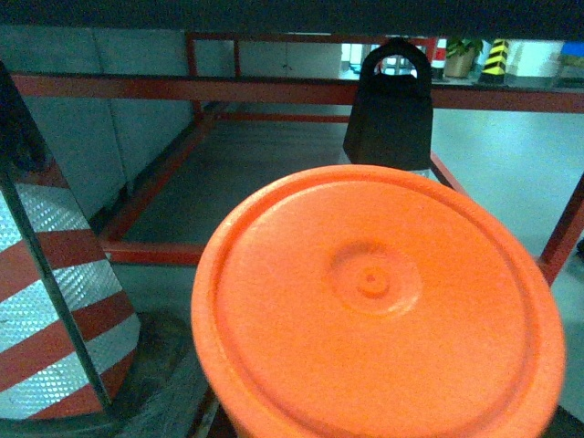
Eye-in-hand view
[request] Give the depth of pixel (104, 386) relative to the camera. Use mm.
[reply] 608 millimeters
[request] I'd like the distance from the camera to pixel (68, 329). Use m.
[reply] 0.542 meters
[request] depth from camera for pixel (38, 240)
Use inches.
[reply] 19.3 inches
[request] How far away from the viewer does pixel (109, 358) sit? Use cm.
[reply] 63.2 centimeters
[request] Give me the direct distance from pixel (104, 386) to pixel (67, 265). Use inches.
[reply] 8.7 inches
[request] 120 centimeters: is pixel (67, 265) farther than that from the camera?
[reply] nope
